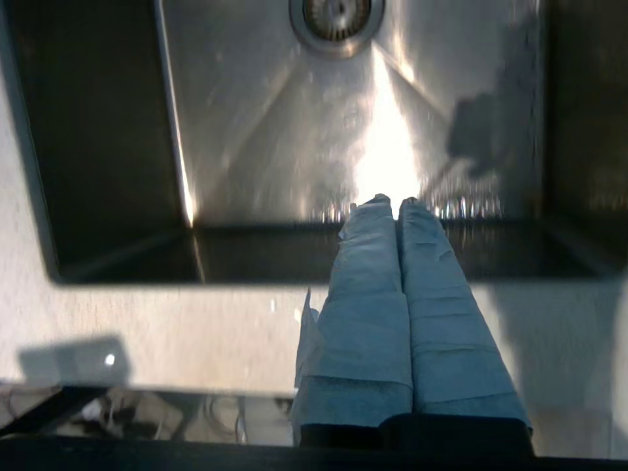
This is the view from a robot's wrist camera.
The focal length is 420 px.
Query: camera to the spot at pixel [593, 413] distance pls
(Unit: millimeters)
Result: Somewhere near 300 millimeters.
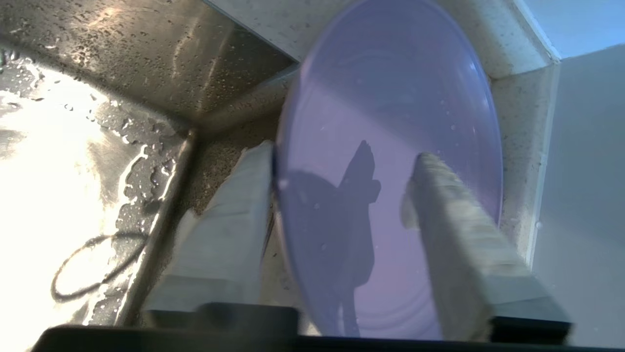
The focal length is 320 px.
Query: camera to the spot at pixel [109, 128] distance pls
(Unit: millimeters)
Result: Somewhere near 319 millimeters.
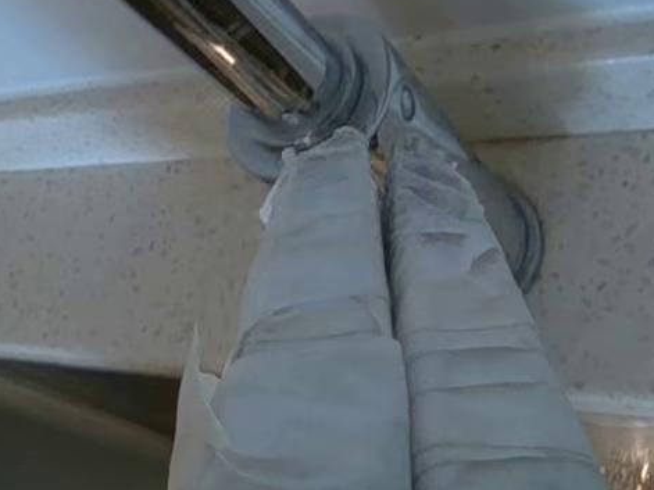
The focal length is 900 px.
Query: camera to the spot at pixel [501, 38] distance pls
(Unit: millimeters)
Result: Somewhere near 279 millimeters.
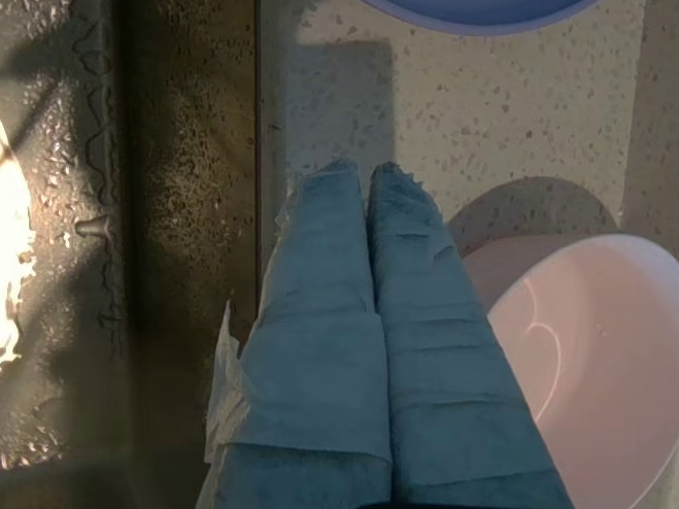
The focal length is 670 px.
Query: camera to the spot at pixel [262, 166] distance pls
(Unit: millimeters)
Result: Somewhere near 228 millimeters.
